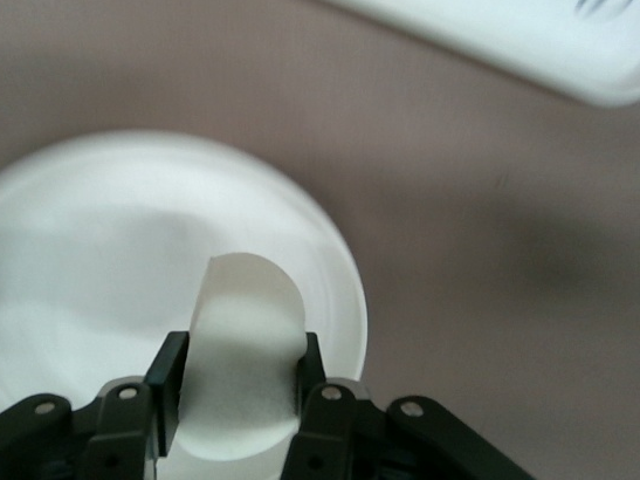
tip-to-pale bun seen at (242, 322) offset:
0.3 cm to the right, 3.0 cm up, 2.7 cm back.
range to the plate seen at (67, 258) from gripper tips:
10.0 cm.
